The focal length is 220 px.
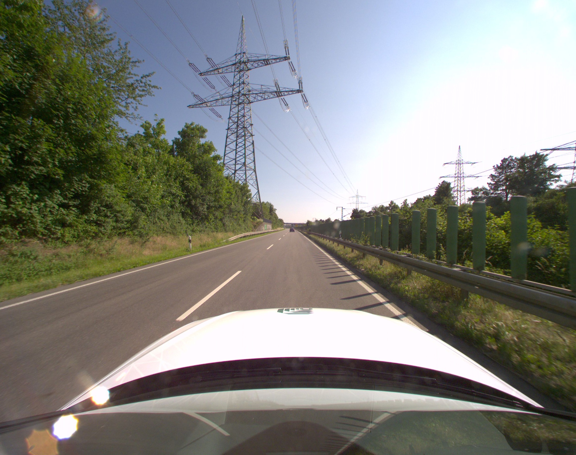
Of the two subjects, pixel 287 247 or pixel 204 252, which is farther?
pixel 287 247

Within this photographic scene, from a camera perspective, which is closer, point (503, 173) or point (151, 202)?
point (151, 202)

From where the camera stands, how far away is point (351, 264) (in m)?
8.94

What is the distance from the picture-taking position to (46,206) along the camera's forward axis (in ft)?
29.1

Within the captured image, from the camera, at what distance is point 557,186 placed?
103 feet

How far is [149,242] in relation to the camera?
14141mm

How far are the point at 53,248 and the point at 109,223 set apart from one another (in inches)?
126

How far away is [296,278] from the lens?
6615 millimetres

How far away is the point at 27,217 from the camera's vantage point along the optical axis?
8442mm

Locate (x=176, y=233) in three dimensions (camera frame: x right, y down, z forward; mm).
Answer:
(-9997, 608, 18665)

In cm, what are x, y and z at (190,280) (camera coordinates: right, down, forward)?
(-301, 158, 637)

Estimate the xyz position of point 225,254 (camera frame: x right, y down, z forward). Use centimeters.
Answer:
(-390, 162, 1260)

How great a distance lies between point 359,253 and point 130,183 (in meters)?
14.7

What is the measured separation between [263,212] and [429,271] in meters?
66.0

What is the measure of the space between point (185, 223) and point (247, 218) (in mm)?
24112

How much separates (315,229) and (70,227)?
2773cm

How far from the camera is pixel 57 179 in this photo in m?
9.22

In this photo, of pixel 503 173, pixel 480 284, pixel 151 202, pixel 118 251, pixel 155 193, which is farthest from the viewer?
pixel 503 173

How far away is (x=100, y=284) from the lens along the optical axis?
6001 millimetres

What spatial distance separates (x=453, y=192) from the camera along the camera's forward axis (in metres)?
55.9

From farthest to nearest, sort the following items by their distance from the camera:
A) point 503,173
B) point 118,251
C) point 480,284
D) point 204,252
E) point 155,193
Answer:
point 503,173 > point 155,193 > point 204,252 > point 118,251 > point 480,284

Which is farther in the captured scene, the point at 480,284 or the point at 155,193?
the point at 155,193

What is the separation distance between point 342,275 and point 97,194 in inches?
493
